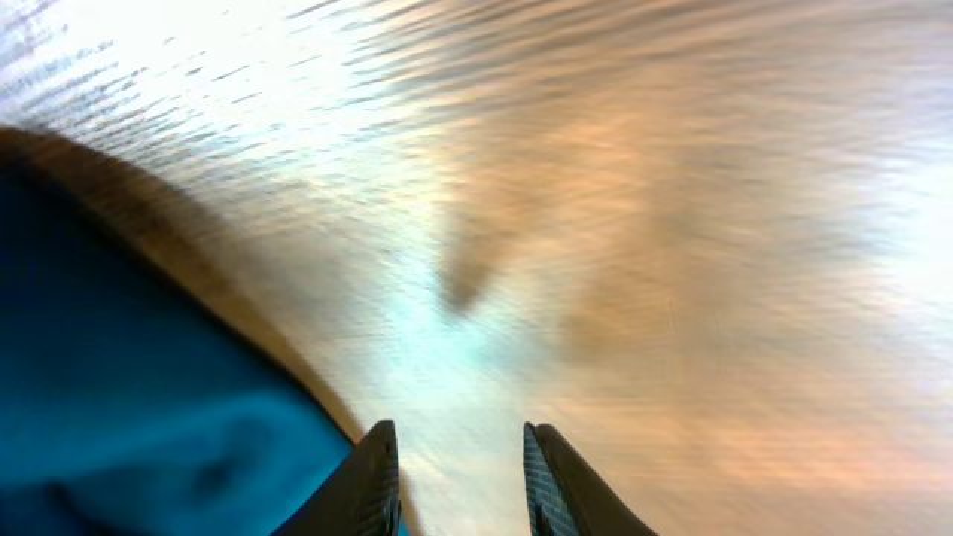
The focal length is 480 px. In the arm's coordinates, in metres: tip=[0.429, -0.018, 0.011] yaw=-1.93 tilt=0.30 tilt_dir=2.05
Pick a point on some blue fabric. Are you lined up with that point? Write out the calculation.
Blue fabric: at (167, 439)
Where the gripper would land: (488, 371)
Offset right in the picture ≈ -0.079 m
Offset up in the picture ≈ -0.023 m
Picture right, in the arm's axes = (cos(yaw), sin(yaw)) = (cos(-1.93), sin(-1.93)) = (-0.352, -0.936)
Picture up, in the arm's axes = (-sin(yaw), cos(yaw)) = (0.936, -0.352)
Move = offset right · picture right + offset up · picture up = -0.079 · (-0.352, -0.936) + (-0.023) · (0.936, -0.352) = (0.006, 0.082) m
Goal = tip + move = (0.429, -0.018) + (0.006, 0.082) = (0.435, 0.064) m
Length of the move = √(0.006² + 0.082²) = 0.082 m
Lined up (within 0.02 m)? 0.082 ≥ 0.02, so no
